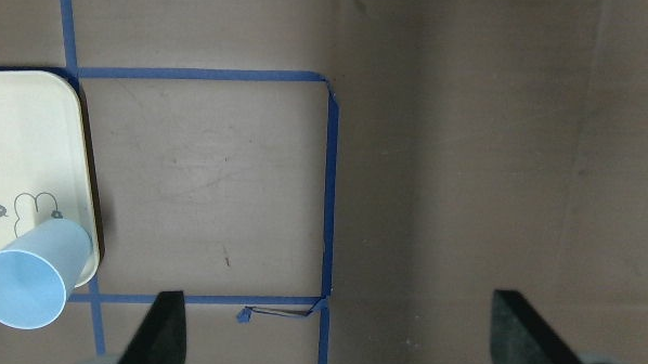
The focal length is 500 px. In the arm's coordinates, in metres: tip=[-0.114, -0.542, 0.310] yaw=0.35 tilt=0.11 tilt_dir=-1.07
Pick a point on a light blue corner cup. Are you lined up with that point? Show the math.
Light blue corner cup: pixel (25, 283)
Going straight down, the gripper lands at: (313, 107)
Offset right in the image: about -0.274 m
Offset up in the image: about -0.155 m
Image right, in the arm's axes = (cos(yaw), sin(yaw)) = (cos(0.35), sin(0.35)) = (0.939, 0.343)
Image up, in the arm's axes = (-sin(yaw), cos(yaw)) = (-0.343, 0.939)
Move = offset right * image right + offset up * image up = -0.274 * (0.939, 0.343) + (-0.155) * (-0.343, 0.939) = (-0.204, -0.240) m
New position = tip + move = (-0.114, -0.542) + (-0.204, -0.240) = (-0.318, -0.782) m
Distance to move = sqrt((-0.204)^2 + (-0.240)^2) = 0.315 m
Lined up (within 0.02 m)? 0.315 >= 0.02, so no
